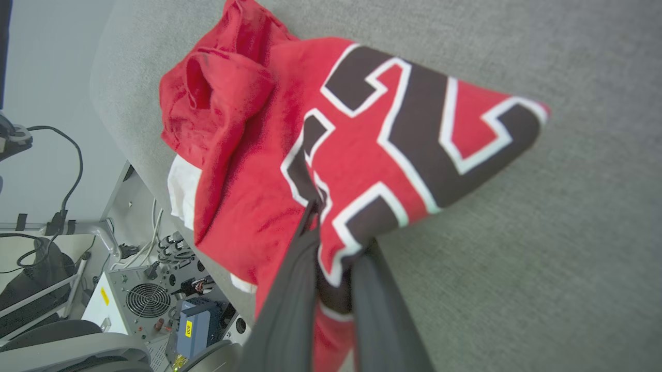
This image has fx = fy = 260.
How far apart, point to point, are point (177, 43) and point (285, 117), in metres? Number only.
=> 0.204
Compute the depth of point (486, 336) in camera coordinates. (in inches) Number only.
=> 4.5
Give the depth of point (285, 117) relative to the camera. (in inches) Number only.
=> 6.0
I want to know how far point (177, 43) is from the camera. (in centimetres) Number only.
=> 26.2
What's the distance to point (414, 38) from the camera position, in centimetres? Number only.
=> 14.1
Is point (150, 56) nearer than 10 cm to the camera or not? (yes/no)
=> no
